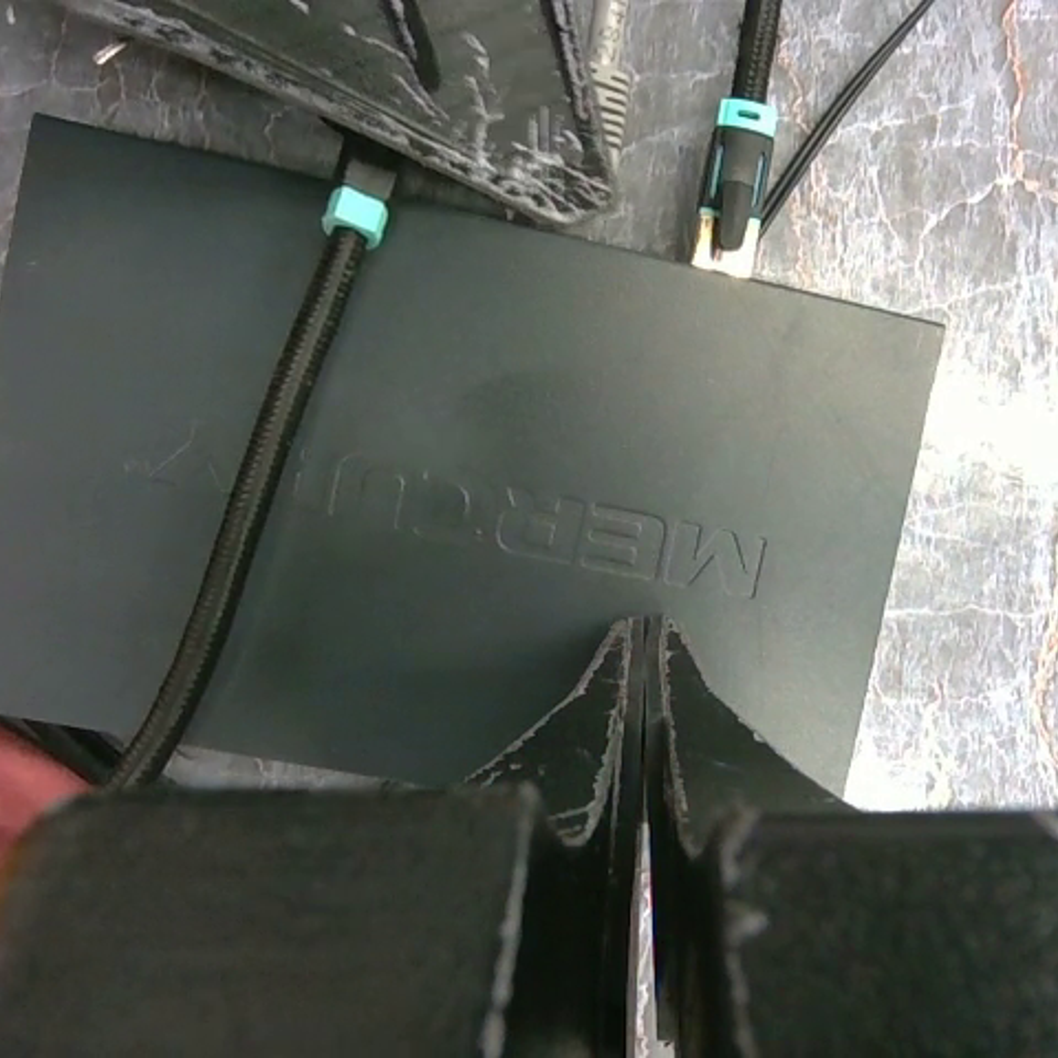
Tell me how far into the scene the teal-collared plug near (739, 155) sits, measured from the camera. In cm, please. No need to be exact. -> That's 16 centimeters.
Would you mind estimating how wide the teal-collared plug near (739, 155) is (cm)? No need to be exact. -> roughly 1 centimeter
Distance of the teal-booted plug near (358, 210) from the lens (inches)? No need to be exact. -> Roughly 6 inches.
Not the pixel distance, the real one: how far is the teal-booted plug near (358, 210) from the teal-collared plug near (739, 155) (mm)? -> Looks like 68 millimeters.
